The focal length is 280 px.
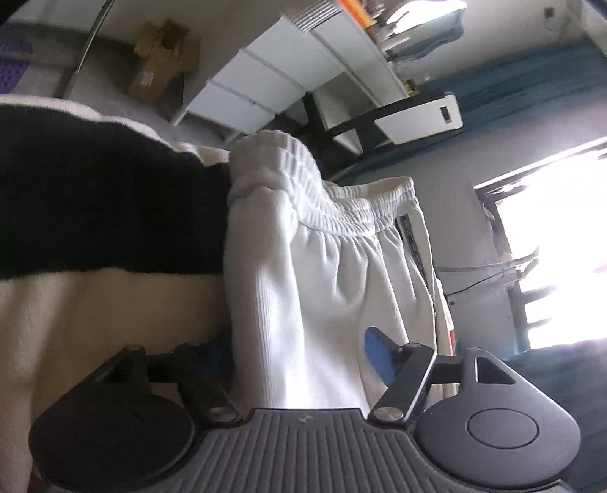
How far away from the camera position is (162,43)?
0.84 metres

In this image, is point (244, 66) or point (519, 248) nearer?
point (244, 66)

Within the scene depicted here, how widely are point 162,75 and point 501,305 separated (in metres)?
2.14

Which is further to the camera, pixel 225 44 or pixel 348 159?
pixel 348 159

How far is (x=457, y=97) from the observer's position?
1458 mm

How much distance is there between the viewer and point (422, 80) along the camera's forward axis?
1459 millimetres

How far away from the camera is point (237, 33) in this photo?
30.90 inches

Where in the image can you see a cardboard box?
(159, 65)

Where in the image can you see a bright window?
[562, 247]

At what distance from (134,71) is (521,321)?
2.52m

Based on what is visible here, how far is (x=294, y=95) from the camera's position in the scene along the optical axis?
1.03 m

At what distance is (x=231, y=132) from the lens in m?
1.20

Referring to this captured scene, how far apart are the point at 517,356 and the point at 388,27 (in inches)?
76.52

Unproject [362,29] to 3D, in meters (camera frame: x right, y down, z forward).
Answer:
(0.208, -0.854, 0.753)

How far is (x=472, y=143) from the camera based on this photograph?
1538 mm

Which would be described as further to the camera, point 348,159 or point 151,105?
point 348,159

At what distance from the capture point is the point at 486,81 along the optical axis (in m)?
1.32

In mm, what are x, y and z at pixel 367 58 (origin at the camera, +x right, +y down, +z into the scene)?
(244, -818, 896)

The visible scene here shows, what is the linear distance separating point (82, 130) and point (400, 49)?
1.81 metres
